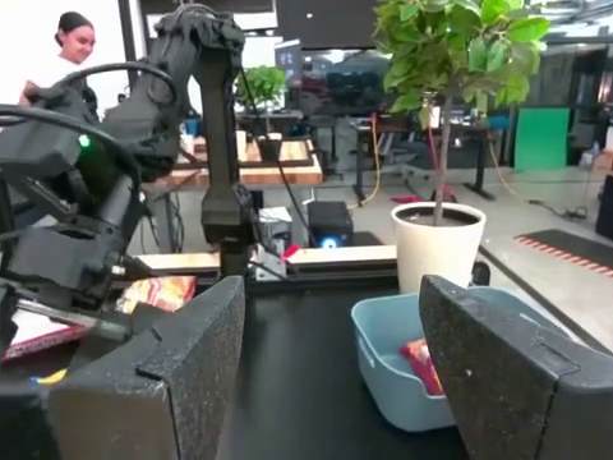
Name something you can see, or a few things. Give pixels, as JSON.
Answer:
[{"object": "person", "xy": [63, 51]}]

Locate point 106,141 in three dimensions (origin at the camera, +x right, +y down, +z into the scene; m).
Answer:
(-0.155, -0.069, 0.319)

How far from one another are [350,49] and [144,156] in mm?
4112

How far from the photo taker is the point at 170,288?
605mm

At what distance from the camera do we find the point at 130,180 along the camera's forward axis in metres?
0.363

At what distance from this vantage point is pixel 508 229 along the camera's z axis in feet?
11.213

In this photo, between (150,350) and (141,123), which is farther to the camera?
(141,123)

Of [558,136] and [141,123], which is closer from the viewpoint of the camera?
[141,123]

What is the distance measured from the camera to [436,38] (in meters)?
0.503

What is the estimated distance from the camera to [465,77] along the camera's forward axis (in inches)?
20.60

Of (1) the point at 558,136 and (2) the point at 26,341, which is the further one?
(1) the point at 558,136

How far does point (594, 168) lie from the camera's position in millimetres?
4856

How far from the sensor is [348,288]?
699 millimetres

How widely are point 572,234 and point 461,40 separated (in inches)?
131.01

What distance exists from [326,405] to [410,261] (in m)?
0.250

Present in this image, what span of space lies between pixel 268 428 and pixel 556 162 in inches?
218.77

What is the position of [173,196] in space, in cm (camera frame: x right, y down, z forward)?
(-55.8, -14.2, 173.3)

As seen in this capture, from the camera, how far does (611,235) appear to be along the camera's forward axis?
3.076 metres
